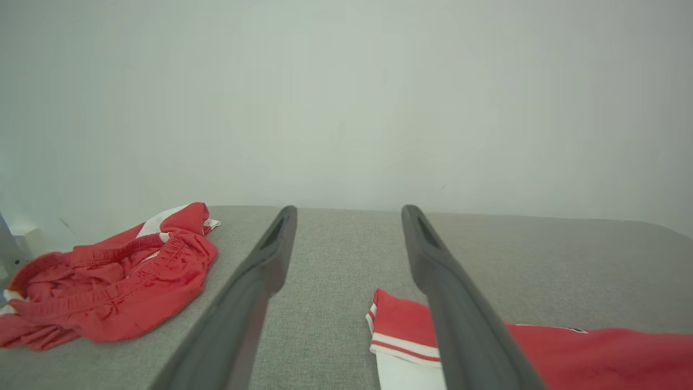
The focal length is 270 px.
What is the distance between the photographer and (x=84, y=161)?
63.2 centimetres

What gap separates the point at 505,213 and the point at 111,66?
3.341 feet

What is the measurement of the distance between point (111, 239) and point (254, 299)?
0.37 m

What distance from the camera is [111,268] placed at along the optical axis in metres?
0.27

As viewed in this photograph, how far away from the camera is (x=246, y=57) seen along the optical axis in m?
0.55

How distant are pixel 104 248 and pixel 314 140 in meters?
0.44

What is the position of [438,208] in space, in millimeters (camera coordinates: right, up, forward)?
(237, -7, 685)

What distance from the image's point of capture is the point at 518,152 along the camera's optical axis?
2.076 ft

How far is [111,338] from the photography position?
220 mm

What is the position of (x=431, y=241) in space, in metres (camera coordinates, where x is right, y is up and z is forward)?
(0.027, -0.012, 0.085)

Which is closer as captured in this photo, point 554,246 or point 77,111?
point 554,246

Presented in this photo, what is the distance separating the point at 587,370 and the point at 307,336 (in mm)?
233

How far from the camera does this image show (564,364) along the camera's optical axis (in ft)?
0.66

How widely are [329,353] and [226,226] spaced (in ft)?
0.93

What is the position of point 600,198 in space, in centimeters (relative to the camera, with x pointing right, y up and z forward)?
(68.3, 2.0, 67.8)

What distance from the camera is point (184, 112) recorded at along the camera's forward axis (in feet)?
1.95

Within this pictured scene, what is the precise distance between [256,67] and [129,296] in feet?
1.64

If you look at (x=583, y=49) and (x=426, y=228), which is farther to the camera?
(x=583, y=49)

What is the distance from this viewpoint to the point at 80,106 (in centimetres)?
58.2

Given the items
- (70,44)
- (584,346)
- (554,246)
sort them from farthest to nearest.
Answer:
(70,44)
(554,246)
(584,346)

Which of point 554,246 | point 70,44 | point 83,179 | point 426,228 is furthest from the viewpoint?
point 83,179

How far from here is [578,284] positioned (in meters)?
0.32

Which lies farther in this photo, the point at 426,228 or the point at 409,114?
the point at 409,114
